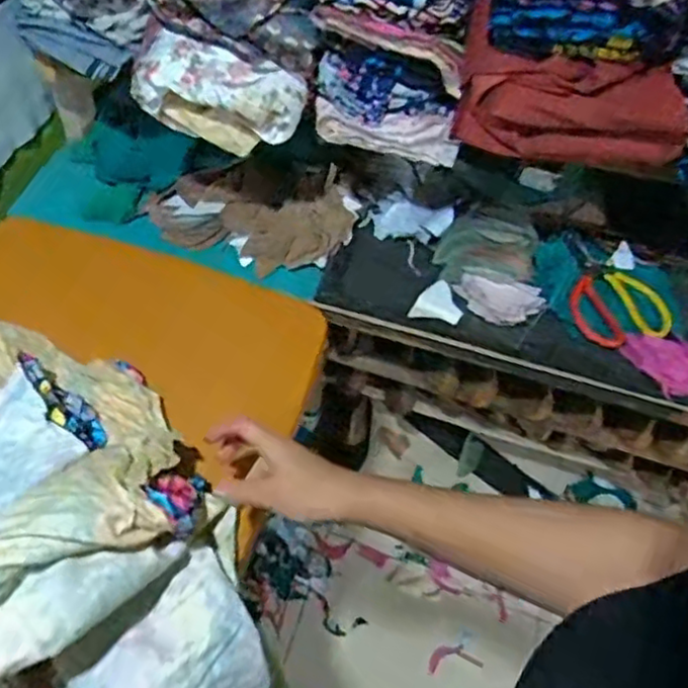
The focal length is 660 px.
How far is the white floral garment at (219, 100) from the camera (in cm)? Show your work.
Edges: (136, 59), (297, 126)
Real span ≈ 21.1 cm
Apparent span = √((297 - 136)² + (126 - 59)²) = 174 px
Depth = focal length · real span / apparent span = 660 · 21.1 / 174 = 80.0 cm
